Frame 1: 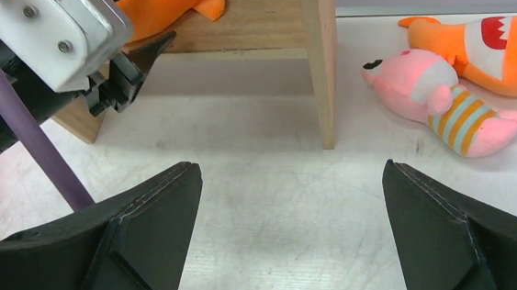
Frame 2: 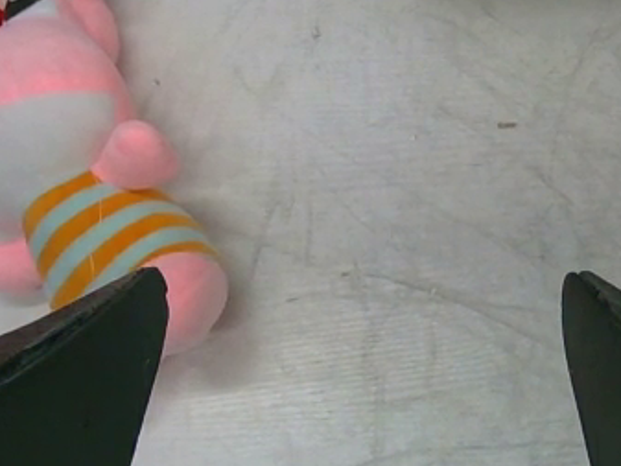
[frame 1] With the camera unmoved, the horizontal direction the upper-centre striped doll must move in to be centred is left.
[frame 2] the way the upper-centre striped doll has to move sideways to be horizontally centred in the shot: right.
